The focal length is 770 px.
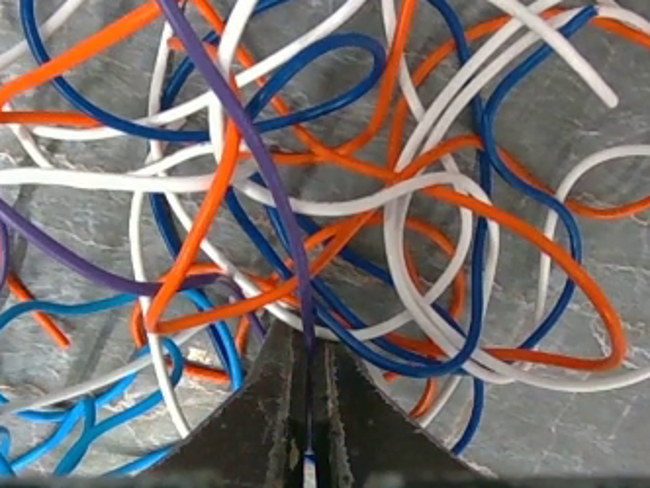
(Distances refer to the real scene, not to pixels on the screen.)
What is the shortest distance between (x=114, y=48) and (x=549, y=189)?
0.08 metres

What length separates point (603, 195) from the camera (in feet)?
0.48

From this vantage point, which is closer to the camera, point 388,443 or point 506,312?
point 388,443

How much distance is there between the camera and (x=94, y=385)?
0.508 ft

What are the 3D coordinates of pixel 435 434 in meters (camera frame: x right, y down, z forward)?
(0.024, 0.041, 0.165)

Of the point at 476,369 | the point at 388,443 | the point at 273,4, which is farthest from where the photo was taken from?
the point at 476,369

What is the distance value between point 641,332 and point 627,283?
0.040ft

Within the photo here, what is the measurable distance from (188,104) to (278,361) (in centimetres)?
4.7

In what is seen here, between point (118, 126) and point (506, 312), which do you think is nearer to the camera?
point (118, 126)

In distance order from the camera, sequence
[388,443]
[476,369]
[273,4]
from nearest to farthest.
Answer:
1. [388,443]
2. [273,4]
3. [476,369]

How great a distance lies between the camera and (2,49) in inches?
5.13

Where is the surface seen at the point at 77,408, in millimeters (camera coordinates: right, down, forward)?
(-51, 34, 156)

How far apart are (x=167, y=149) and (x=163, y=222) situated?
13 millimetres

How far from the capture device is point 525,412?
165 millimetres

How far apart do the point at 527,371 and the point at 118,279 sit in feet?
0.28

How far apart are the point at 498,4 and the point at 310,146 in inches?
1.58

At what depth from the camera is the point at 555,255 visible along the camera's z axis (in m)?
0.13

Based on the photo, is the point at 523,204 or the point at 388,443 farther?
the point at 523,204

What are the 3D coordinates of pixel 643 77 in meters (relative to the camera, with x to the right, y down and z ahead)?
(0.058, -0.030, 0.139)

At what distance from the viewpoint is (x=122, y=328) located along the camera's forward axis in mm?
151

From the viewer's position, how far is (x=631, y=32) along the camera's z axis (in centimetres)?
13.3

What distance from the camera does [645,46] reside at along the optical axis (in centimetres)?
13.4

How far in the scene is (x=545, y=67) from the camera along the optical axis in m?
0.14
